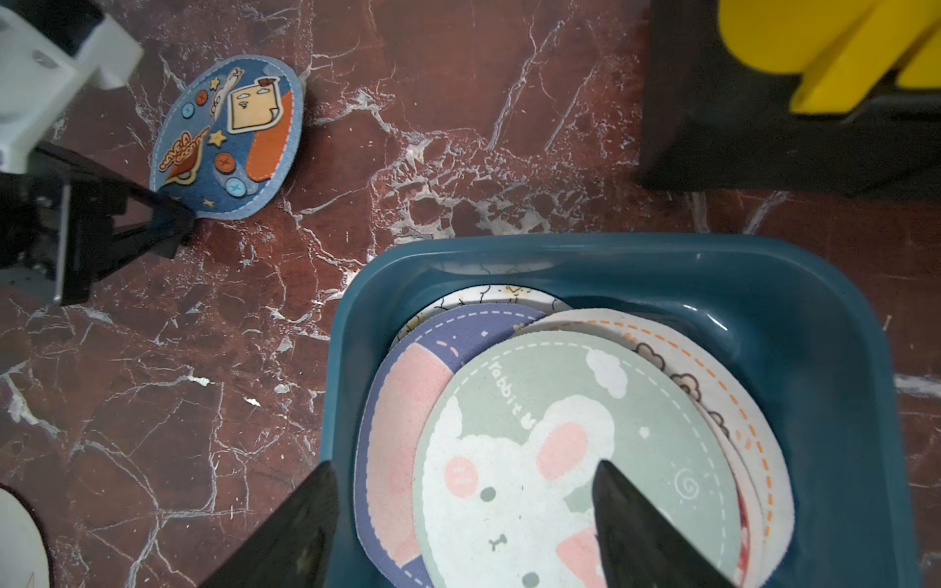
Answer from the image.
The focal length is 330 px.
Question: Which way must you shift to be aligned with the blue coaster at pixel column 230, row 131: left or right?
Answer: Left

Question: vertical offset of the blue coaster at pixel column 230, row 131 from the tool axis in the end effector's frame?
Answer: 7.5 centimeters up

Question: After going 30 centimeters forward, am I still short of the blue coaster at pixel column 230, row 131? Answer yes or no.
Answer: No

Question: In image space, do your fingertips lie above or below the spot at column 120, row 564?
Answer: Above

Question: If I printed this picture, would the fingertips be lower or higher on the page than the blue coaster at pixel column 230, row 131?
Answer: Lower

